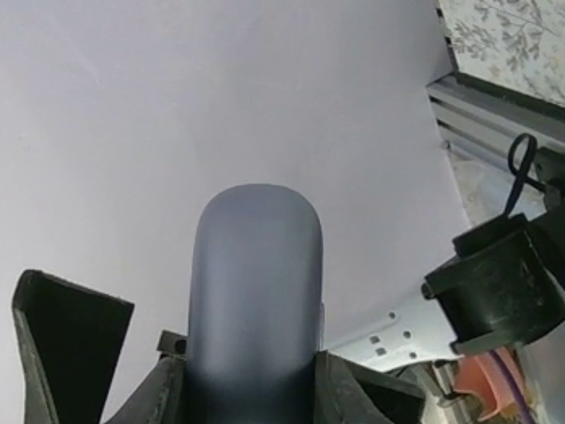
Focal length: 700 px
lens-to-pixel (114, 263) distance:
77.2 centimetres
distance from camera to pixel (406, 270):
87.6 centimetres
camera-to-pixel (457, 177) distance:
84.0 centimetres
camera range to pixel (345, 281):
86.0 centimetres
